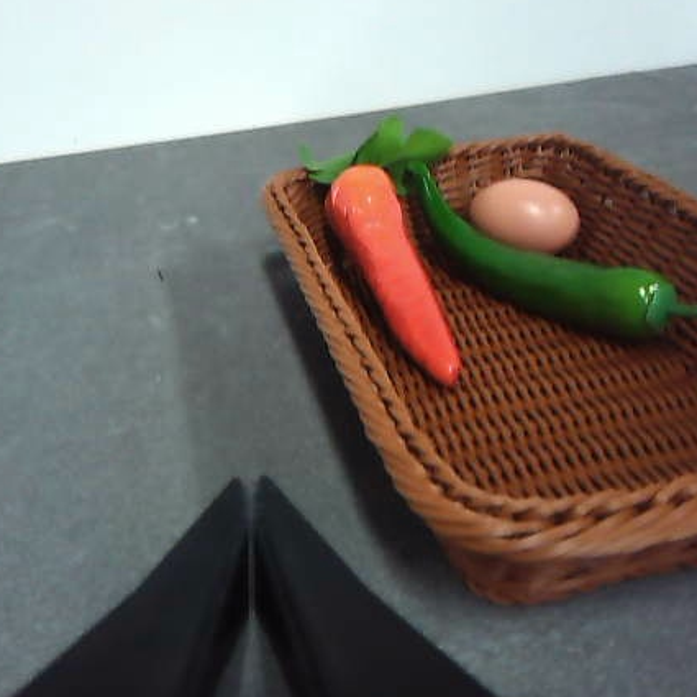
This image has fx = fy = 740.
If the red-orange carrot were knocked directly away from the green pepper at pixel (627, 302), would it slide toward the left or right edge of the picture?
left

Facing the camera, which way do I nudge the green pepper at pixel (627, 302) so it gets nearer the red-orange carrot, my right or left?
right

If the robot shifts sideways to the camera's right, does it go away from or toward the brown wicker basket at pixel (584, 461)?
toward

